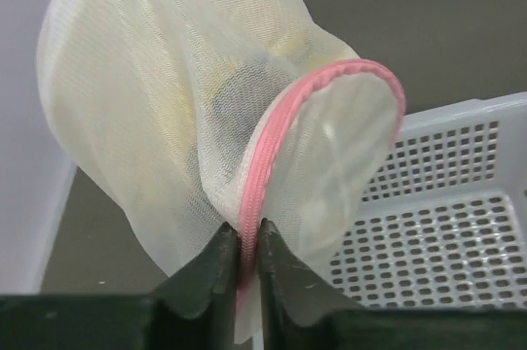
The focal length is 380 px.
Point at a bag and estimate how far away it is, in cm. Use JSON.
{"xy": [196, 91], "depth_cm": 15.3}
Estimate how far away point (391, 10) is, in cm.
49.4
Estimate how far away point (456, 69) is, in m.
0.427
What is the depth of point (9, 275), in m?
0.558
